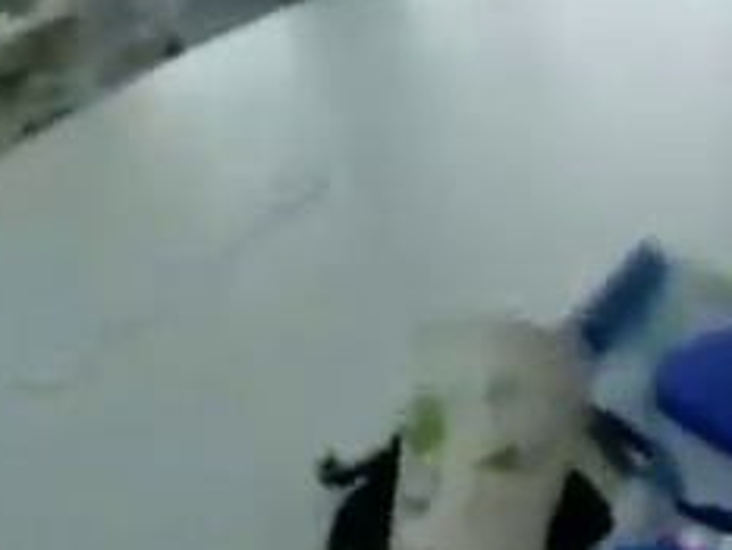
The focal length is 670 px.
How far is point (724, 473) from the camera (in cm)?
24.0
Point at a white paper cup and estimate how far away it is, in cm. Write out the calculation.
Location: (497, 400)
Edge pixels: (404, 439), (569, 461)
Span in pixels = sqrt((569 - 404)**2 + (461 - 439)**2) = 166 px
True span ~ 5.6 cm
Depth = focal length * true span / span in pixels = 670 * 5.6 / 166 = 22.6 cm
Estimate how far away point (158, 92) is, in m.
0.881
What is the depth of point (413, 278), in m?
0.400
